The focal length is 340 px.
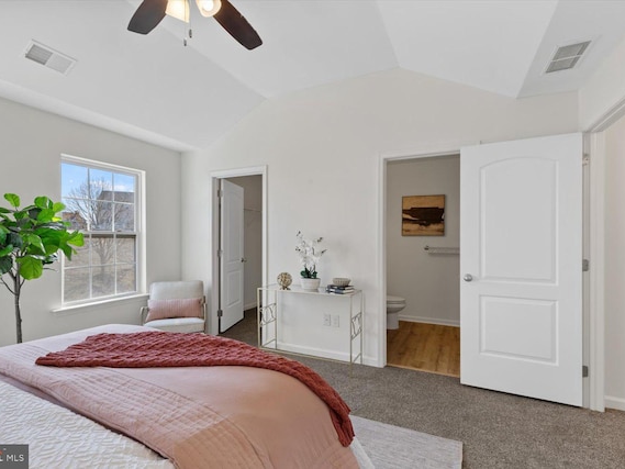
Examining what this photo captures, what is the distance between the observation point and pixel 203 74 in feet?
10.2

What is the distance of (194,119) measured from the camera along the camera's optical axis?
3610 mm

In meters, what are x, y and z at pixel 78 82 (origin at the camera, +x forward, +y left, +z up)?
(2.69, 1.89, 1.23)

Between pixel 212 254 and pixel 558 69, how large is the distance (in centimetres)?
372

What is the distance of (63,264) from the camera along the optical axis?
3168 millimetres

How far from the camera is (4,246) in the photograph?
2237 mm

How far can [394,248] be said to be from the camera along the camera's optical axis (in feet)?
16.7

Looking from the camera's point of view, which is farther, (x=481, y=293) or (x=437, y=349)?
(x=437, y=349)

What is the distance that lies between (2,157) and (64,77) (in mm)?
840

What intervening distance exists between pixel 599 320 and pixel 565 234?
0.65 meters

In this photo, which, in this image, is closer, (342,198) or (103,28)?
(103,28)

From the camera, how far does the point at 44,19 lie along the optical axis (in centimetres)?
215

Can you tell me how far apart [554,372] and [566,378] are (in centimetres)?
8

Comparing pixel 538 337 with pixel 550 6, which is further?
pixel 538 337

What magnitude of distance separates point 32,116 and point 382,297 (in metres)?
3.52

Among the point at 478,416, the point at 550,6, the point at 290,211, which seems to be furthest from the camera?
the point at 290,211

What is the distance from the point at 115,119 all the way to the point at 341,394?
3.19 meters

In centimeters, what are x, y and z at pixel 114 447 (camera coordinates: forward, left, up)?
(89, 53, -57)

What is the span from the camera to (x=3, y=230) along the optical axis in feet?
7.23

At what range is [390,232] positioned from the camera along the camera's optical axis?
5.12 meters

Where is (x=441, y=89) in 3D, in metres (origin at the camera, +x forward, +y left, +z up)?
(3.00, -1.13, 1.27)

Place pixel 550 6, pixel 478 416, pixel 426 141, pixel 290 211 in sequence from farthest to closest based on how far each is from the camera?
pixel 290 211
pixel 426 141
pixel 478 416
pixel 550 6

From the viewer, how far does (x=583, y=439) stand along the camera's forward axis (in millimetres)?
2109
